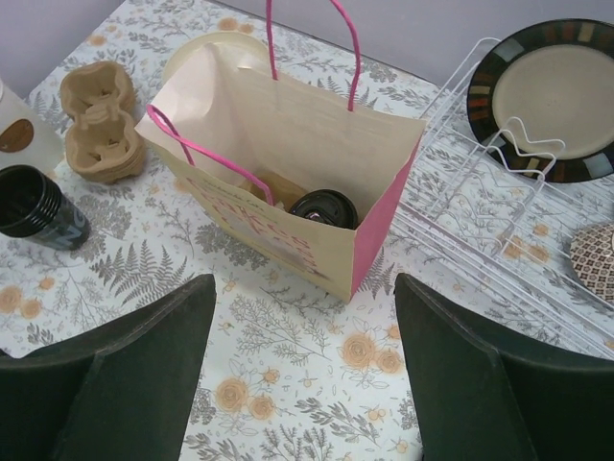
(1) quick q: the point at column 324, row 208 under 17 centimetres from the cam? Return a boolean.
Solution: false
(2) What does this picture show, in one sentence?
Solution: A robot gripper's view of a patterned tabletop holding an open gift-style bag, a pulp carrier, a black cup and a wire rack with a plate.
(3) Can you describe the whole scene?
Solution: An open paper bag with pink handles stands on a table with a botanical pattern, and a round black object sits inside it. To the left are a brown pulp carrier, a black cup and a white object, while a white wire rack with a dark-rimmed plate is on the right. Two dark gripper fingers reach in from the bottom edge.
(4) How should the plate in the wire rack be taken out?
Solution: Grip it firmly by the rim and lift it clear of the wires without knocking it.
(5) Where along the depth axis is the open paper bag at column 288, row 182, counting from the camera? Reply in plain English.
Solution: The open paper bag at column 288, row 182 is at a depth of 53.8 centimetres.
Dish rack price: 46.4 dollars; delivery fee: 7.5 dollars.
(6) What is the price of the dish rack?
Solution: The dish rack costs 46.4 dollars.
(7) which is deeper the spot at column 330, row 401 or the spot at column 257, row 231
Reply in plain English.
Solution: Measured from the camera, the farther of the spot at column 330, row 401 and the spot at column 257, row 231 is the spot at column 330, row 401.
